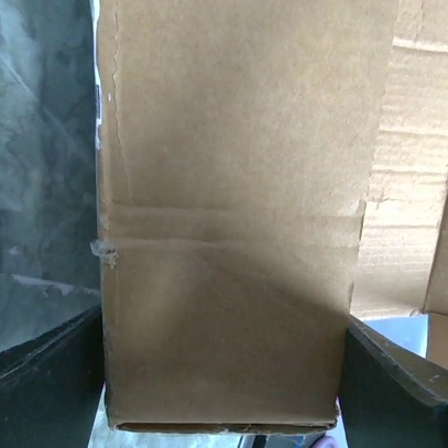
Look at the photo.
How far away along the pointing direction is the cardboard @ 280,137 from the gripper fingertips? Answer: 1.4 centimetres
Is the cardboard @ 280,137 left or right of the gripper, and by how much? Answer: 1.6 centimetres to the right
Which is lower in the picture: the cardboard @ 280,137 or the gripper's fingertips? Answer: the gripper's fingertips
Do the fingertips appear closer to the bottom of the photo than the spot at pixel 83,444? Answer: no
